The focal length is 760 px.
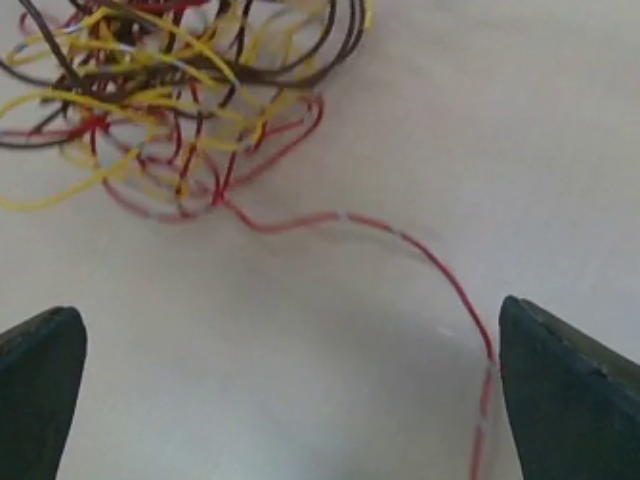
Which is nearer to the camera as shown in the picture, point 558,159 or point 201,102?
point 558,159

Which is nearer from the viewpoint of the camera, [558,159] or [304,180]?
[558,159]

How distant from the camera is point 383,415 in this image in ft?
0.684

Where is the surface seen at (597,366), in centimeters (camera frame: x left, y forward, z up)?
(-3.9, 10.7, -1.8)

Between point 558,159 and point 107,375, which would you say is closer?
point 558,159

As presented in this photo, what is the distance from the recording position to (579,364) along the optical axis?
4.24 inches

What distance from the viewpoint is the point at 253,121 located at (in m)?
0.242

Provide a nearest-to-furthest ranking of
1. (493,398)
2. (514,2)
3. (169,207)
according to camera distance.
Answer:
1. (493,398)
2. (514,2)
3. (169,207)

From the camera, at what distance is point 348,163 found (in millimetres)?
229

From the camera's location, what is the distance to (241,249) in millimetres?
235

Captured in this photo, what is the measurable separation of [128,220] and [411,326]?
0.102 metres

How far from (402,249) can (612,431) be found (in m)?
0.126

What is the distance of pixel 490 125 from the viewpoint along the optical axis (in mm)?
218

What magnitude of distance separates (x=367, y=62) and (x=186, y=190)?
7.1 cm

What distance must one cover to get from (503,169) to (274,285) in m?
0.075

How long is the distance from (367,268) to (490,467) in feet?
0.208

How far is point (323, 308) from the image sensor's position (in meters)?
0.221

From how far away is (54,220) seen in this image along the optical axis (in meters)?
0.262

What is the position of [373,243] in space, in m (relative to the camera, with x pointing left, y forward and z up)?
(-0.016, 0.221, -0.001)

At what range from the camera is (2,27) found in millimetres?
293

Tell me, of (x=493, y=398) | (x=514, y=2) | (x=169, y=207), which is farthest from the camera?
(x=169, y=207)

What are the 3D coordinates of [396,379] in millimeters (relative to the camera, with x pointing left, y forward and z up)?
(-21, 209, -38)

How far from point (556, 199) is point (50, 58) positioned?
19.1 cm
